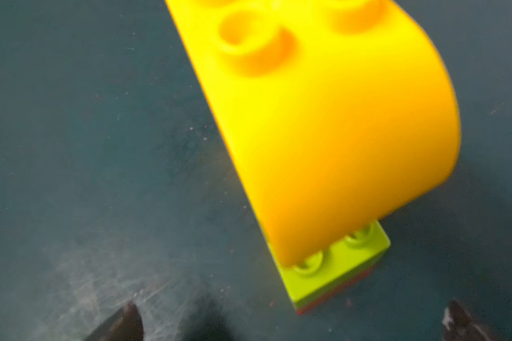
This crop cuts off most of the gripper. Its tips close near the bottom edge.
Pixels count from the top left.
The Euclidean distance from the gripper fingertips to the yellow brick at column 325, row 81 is 2.9 inches.
